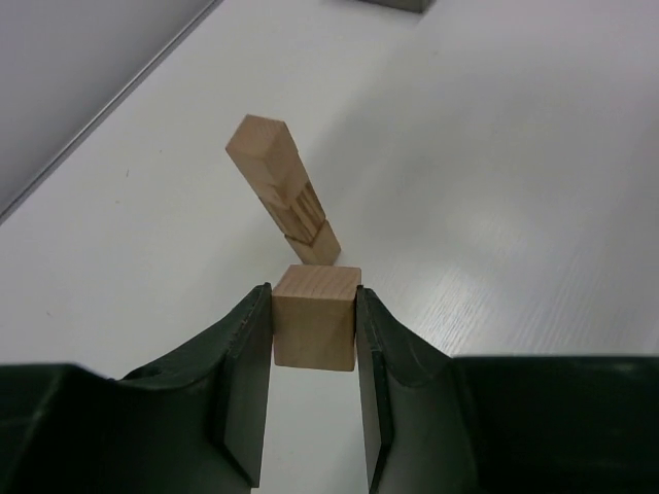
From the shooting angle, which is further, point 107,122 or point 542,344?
point 107,122

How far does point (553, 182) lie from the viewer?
380mm

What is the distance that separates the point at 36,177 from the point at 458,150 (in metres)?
0.561

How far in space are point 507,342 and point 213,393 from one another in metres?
0.307

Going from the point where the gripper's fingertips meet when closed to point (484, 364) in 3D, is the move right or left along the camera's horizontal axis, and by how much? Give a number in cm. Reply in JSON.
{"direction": "right", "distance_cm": 2.0}

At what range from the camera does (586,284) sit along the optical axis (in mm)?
333

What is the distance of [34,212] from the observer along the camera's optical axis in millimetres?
517

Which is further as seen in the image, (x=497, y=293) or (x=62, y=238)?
(x=62, y=238)

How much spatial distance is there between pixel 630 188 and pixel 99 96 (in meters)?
0.722

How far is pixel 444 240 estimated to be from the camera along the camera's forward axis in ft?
1.238

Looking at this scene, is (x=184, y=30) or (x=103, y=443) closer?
(x=103, y=443)

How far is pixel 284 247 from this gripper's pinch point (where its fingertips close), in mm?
266

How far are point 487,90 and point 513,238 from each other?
0.186 meters

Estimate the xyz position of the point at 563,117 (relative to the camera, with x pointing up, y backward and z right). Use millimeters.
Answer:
(133, -409, 236)

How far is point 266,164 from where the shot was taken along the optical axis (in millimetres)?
243

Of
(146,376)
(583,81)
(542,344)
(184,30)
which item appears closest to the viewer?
(146,376)

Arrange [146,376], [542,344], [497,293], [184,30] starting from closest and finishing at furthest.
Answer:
1. [146,376]
2. [542,344]
3. [497,293]
4. [184,30]

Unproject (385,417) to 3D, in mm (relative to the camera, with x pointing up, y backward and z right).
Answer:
(-31, -74, 10)

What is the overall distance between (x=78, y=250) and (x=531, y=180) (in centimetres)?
50.2

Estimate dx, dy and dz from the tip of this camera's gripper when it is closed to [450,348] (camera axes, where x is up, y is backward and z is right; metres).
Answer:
(-0.065, -0.184, 0.104)

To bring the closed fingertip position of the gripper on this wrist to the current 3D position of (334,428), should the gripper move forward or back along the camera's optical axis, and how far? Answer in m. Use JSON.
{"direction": "forward", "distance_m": 0.176}

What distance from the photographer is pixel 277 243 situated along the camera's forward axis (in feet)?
1.363

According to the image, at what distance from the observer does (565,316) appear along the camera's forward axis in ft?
1.068

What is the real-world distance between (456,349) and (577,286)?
11.4cm

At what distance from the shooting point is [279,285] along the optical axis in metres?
0.146

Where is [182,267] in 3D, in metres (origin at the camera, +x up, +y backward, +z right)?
(-0.021, -0.427, -0.160)

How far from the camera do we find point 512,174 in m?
0.393
